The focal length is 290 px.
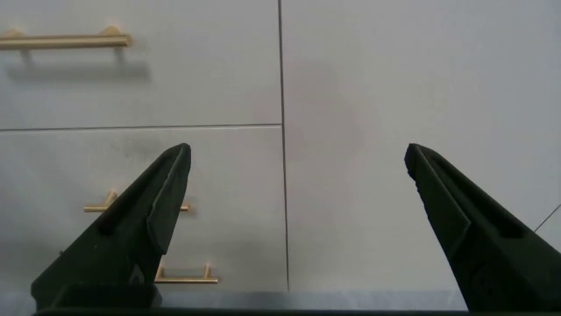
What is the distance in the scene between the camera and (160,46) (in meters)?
0.269

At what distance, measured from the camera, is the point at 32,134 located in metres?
0.343

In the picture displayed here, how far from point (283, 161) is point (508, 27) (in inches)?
10.29

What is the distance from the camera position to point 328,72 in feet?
0.940

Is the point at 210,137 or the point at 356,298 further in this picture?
the point at 356,298

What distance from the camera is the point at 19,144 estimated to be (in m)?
0.354

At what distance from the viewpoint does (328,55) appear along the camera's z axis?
0.274m

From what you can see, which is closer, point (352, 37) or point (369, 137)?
point (352, 37)

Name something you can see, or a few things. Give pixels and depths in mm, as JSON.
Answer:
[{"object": "drawer fronts", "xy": [139, 79], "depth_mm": 293}]

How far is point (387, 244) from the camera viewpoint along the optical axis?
0.521m

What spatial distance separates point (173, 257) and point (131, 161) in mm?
271

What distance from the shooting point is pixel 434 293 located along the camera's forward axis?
27.89 inches

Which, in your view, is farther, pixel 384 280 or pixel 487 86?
pixel 384 280

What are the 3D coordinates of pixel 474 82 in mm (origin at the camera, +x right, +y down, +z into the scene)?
(199, -77, 291)

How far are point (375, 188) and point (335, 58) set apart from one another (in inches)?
8.24

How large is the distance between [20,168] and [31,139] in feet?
0.230

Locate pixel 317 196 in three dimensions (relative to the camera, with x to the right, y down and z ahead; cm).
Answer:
(5.6, 5.7, 42.2)

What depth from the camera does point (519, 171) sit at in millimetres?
383
